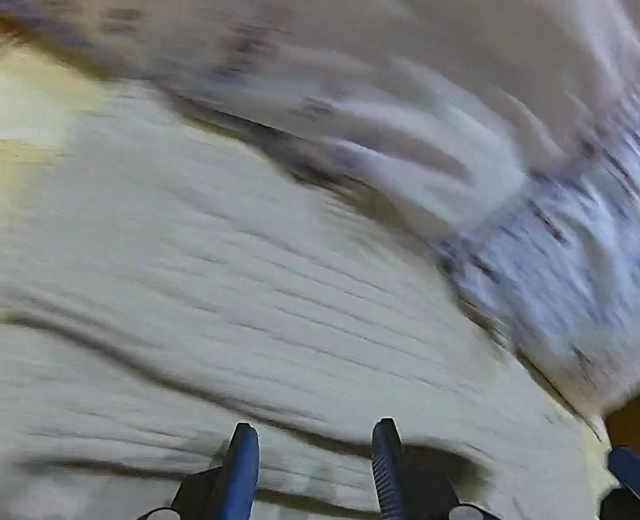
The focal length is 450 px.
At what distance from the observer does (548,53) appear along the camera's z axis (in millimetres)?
220

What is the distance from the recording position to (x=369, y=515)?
0.536 ft

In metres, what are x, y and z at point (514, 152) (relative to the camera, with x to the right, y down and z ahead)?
(0.135, -0.079, 0.286)

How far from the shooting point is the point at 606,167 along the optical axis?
0.307 meters

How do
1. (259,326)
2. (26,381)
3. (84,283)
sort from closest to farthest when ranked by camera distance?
(26,381)
(84,283)
(259,326)

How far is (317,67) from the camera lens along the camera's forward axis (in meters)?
0.221

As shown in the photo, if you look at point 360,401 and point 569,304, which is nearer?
point 360,401

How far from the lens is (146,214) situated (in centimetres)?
16.5

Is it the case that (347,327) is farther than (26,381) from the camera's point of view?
Yes

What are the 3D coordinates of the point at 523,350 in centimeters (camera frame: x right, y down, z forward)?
(18.9, 8.0, 37.6)

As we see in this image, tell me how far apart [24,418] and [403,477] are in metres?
0.101

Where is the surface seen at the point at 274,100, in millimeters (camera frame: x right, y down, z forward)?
(-24, -88, 232)

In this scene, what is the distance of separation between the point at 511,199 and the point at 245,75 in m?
0.210

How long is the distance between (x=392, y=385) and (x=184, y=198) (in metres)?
0.139

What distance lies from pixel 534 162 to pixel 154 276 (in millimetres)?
279

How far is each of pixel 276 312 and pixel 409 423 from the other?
0.093 m

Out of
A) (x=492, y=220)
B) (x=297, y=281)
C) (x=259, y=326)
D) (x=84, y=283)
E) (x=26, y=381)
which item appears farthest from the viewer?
(x=492, y=220)

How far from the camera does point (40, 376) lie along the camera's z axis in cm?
10.7

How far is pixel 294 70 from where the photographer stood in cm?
22.0

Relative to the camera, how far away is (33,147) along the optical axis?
0.153m

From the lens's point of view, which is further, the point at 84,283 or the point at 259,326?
the point at 259,326

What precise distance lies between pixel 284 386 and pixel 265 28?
0.550ft

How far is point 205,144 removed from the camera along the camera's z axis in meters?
0.214
